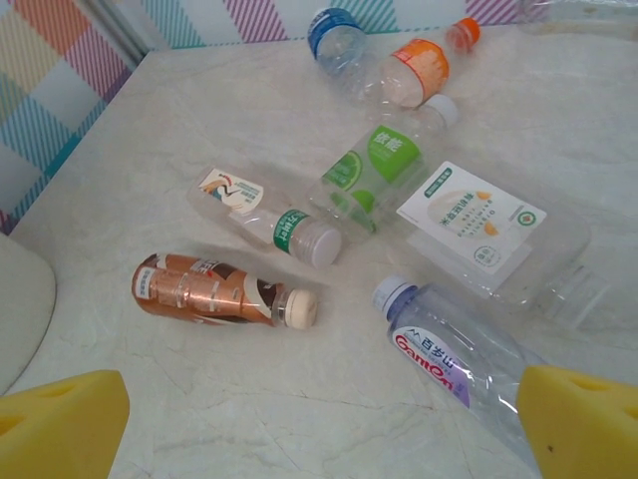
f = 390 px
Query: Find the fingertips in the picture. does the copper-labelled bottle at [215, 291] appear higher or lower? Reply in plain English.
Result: The copper-labelled bottle at [215, 291] is higher in the picture.
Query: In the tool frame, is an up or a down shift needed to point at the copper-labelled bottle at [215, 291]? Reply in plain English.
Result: For pointing at the copper-labelled bottle at [215, 291], the required vertical shift in the gripper's own frame is down.
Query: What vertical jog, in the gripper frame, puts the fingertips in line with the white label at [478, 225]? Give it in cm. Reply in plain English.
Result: The gripper's vertical error to the white label at [478, 225], expressed in its own frame, is 4.1 cm down.
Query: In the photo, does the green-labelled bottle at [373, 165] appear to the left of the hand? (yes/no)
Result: no
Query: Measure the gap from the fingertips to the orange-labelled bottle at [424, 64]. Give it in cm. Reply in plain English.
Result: The gap between the jaw tips and the orange-labelled bottle at [424, 64] is about 37.3 cm.
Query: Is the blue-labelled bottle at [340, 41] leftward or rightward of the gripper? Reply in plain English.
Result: To grasp the blue-labelled bottle at [340, 41], the jaws have to slide right.
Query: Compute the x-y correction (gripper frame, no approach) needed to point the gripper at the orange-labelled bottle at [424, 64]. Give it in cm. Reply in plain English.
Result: To center the orange-labelled bottle at [424, 64] on the tool axis, the gripper moves 10.5 cm to the right and 5.9 cm up.
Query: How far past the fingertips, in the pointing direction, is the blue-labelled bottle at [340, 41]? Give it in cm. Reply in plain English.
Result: Projected onto the approach axis, the distance from the fingertips to the blue-labelled bottle at [340, 41] comes to 43.4 cm.
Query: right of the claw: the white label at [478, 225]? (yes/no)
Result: yes
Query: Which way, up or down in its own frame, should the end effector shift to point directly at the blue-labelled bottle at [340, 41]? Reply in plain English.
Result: In the gripper frame, the vertical direction toward the blue-labelled bottle at [340, 41] is up.
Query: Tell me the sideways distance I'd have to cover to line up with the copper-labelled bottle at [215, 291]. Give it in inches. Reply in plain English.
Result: To be in line with the copper-labelled bottle at [215, 291], the fingertips should slide 3.4 in to the left.
